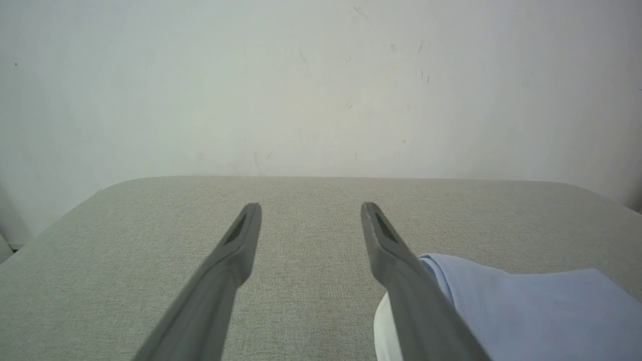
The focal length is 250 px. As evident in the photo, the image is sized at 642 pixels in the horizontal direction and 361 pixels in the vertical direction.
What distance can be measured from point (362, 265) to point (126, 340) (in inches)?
8.97

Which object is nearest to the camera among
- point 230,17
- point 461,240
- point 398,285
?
point 398,285

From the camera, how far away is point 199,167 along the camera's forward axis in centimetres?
64.3

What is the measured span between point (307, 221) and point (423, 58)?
1.538 ft

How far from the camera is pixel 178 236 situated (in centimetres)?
31.7

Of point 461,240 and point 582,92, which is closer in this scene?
point 461,240

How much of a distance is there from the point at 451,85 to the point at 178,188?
0.64 meters

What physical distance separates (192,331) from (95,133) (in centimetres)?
74.4

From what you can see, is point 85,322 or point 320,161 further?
point 320,161

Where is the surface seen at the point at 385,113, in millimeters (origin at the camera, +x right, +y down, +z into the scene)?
(164, -151, 614)

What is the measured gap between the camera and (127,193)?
0.44m

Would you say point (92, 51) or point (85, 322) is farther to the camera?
point (92, 51)

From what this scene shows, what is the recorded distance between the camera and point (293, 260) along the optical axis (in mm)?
282

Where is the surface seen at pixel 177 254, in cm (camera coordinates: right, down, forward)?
(-16.5, 9.5, 28.8)

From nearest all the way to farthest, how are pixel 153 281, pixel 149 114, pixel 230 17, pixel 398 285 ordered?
pixel 398 285, pixel 153 281, pixel 230 17, pixel 149 114

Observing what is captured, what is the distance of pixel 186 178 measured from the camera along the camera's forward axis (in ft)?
1.62

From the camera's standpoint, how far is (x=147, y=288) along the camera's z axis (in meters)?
0.25

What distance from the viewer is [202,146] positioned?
0.62 meters

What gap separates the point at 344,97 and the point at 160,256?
477 millimetres

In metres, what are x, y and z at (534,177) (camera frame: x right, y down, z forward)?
(0.664, 0.010, 0.743)

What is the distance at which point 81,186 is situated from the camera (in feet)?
2.13

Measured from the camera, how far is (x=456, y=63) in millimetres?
572

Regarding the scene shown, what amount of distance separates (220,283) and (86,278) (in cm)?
30.8
